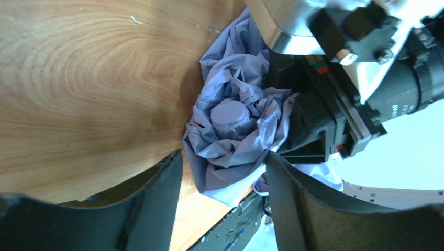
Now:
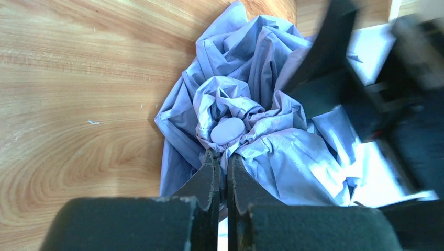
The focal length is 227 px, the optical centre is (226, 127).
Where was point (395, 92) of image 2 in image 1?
moved
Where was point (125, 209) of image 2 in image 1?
on the gripper
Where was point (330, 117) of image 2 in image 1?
hidden
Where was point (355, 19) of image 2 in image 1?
moved
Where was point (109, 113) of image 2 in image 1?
[152, 16]
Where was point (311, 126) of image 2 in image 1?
hidden
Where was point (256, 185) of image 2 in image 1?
on the gripper
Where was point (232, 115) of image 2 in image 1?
moved
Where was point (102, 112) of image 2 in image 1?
[146, 11]
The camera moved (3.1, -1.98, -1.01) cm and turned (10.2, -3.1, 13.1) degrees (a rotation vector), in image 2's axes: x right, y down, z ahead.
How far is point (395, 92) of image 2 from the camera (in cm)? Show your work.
Same point in image 1: it moved, so can't triangulate
Estimated depth ≈ 13.3 cm
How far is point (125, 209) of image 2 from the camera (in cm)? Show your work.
Same point in image 1: it moves with the camera, so can't triangulate
Estimated depth ≈ 3.3 cm
